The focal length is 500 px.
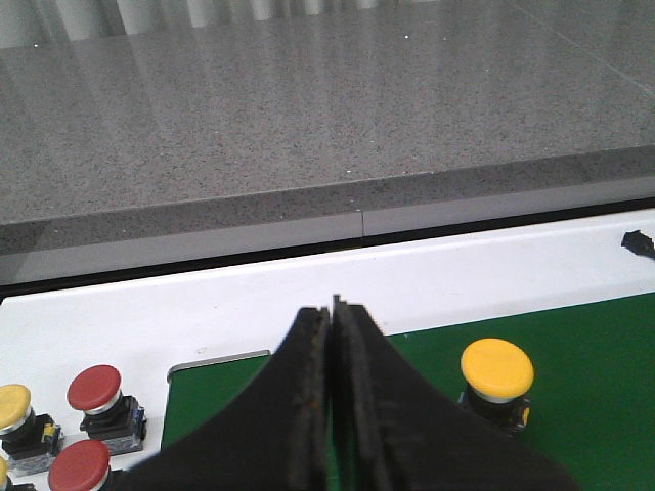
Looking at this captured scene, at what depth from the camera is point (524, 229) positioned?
1.912ft

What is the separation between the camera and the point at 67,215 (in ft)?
1.681

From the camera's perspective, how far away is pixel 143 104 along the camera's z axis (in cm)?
72.2

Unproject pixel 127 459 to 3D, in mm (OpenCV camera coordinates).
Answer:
(-159, 188, 401)

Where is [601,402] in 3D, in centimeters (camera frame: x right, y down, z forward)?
(18.0, 11.9, 33.4)

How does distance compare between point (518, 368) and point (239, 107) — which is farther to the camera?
point (239, 107)

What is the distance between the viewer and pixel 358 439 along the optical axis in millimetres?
73

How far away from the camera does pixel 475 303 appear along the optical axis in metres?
0.499

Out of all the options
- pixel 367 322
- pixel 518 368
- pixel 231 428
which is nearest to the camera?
pixel 231 428

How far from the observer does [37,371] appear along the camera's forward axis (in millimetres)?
477

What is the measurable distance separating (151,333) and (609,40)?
0.765 meters

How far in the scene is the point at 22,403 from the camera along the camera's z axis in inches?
14.32

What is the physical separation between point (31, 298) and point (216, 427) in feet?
1.915

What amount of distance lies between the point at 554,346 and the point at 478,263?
0.178 m

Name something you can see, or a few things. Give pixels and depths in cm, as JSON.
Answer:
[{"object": "yellow button", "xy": [495, 371], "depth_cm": 27.7}]

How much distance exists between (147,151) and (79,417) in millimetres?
306

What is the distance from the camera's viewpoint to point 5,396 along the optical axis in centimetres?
36.8

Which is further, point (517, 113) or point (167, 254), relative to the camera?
point (517, 113)
